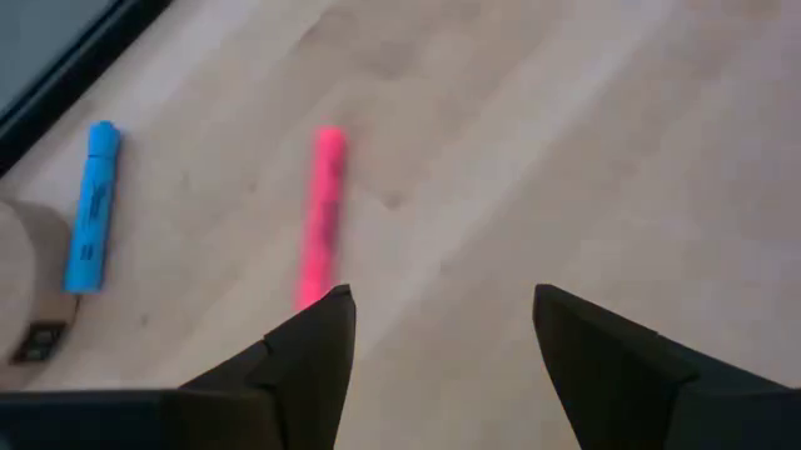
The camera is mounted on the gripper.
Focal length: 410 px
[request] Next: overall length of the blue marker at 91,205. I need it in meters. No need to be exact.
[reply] Roughly 0.13 m at its longest.
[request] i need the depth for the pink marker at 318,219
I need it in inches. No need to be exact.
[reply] About 10 in from the camera.
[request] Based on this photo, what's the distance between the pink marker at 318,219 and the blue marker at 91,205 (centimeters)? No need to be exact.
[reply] I get 16 cm.
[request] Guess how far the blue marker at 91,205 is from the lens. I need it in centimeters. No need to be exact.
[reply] About 28 cm from the camera.
